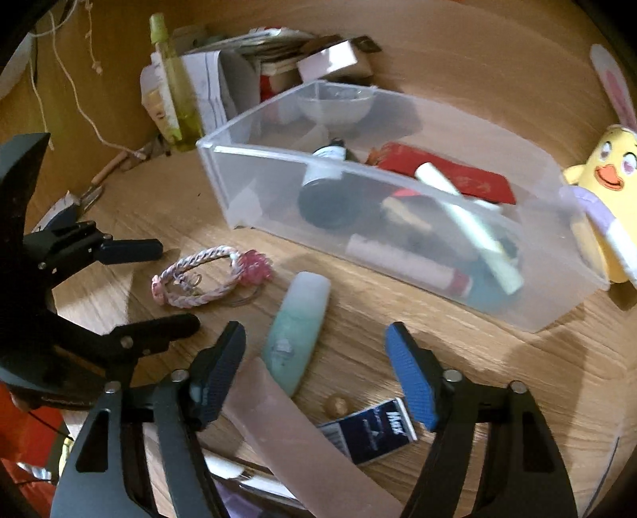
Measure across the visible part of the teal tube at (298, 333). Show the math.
True size ≈ 2.6 cm
Endpoints: (271, 324), (317, 340)
Size in the image = √((317 − 271)² + (340 − 324)²) = 49 px
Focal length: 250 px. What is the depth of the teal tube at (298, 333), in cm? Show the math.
Depth = focal length × true size / size in the image = 250 × 2.6 / 49 = 13.3 cm
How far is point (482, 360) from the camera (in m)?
0.115
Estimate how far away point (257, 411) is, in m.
0.096
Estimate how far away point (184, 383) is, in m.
0.066
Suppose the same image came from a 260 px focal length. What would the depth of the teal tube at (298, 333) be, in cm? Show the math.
Depth = focal length × true size / size in the image = 260 × 2.6 / 49 = 13.8 cm
